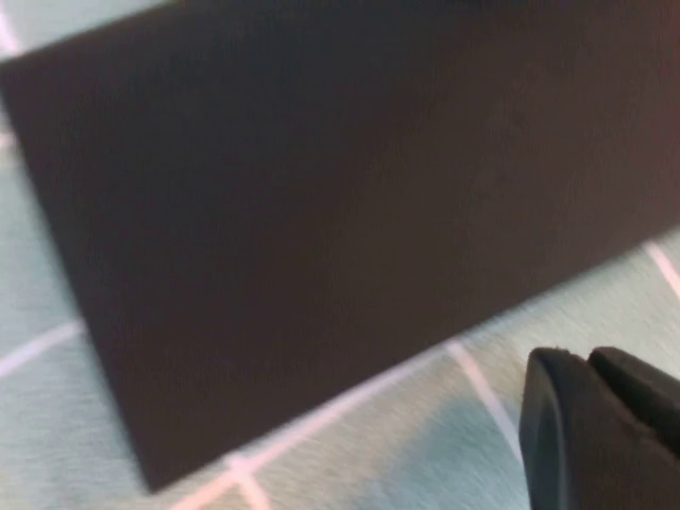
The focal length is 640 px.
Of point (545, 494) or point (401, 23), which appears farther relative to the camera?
point (401, 23)

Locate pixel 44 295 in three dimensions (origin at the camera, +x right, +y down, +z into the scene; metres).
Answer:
(-0.059, 0.006, 0.131)

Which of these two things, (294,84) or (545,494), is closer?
(545,494)

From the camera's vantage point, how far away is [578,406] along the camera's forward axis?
0.297 feet

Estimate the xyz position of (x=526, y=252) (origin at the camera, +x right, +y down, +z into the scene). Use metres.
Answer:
(0.042, -0.003, 0.140)

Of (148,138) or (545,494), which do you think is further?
(148,138)

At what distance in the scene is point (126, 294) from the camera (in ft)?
0.43

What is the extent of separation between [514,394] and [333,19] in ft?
0.30

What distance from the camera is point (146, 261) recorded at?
0.437 ft

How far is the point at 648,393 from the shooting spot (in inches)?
3.71

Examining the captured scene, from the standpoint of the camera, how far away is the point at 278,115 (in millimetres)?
142

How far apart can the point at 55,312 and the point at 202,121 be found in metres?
0.05

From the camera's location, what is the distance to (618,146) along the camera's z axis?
0.15 metres

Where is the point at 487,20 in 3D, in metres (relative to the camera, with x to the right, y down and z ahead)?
(0.035, -0.057, 0.150)

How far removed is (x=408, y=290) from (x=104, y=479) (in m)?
0.07

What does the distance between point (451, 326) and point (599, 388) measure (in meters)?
0.04

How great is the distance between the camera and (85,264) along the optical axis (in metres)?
0.13

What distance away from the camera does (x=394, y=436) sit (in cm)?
13.2

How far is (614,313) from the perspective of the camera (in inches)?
5.60

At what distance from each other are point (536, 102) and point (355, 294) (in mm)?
61

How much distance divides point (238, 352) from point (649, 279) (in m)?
0.09
